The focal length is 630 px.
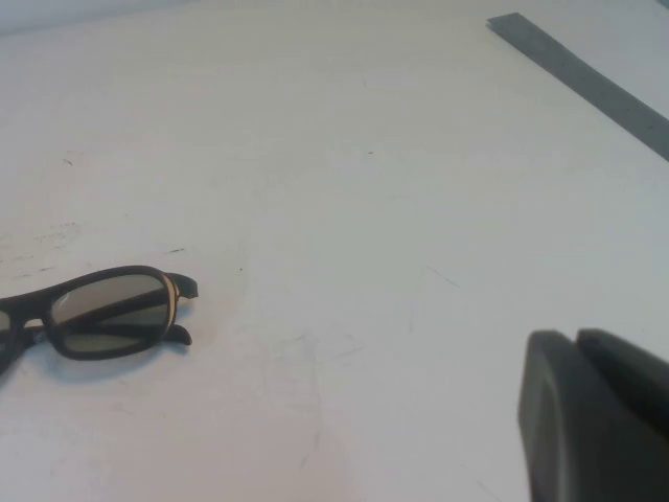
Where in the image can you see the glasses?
[94, 314]

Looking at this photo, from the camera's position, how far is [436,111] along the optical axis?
0.46 m

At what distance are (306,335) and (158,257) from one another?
0.11 m

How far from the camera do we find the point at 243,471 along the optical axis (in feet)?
0.87

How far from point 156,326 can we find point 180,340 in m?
0.01

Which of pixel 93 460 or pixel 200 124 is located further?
pixel 200 124

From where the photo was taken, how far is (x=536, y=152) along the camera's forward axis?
40.7 centimetres

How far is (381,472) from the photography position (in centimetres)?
25.7

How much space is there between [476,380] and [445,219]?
0.376 ft

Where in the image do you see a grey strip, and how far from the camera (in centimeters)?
[581,80], 47.1 centimeters

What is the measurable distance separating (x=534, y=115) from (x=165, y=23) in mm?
386

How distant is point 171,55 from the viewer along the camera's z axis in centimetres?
57.6

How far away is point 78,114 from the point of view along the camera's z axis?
0.51 metres

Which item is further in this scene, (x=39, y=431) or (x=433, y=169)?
(x=433, y=169)

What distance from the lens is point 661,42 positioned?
49.9 cm

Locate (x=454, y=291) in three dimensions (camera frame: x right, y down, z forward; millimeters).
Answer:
(63, 14, 326)

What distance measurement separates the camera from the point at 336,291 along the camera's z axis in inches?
13.17

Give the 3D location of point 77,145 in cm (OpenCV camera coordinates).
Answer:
(-18.8, -8.8, 47.3)

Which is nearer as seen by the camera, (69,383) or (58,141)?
(69,383)
